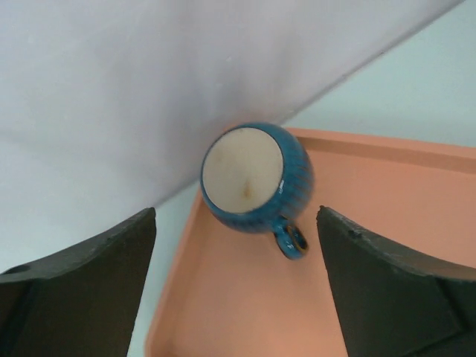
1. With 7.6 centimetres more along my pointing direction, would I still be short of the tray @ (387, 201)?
no
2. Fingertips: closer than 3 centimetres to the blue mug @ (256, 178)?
no
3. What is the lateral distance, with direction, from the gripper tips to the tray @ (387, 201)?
11 centimetres to the right
